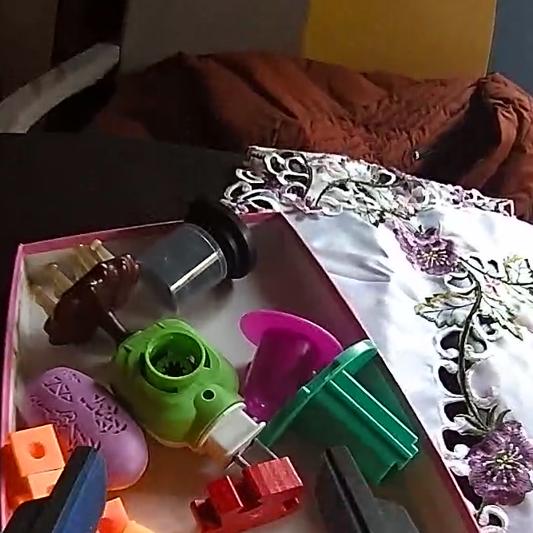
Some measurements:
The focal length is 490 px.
Judging by eye, the rust blanket near (x=480, y=133) is 25in from the camera.
The rust blanket near (x=480, y=133) and the small red notched block near (x=267, y=491) sit about 27in from each other.
Measured along its longest side, the small red notched block near (x=267, y=491) is about 2in.
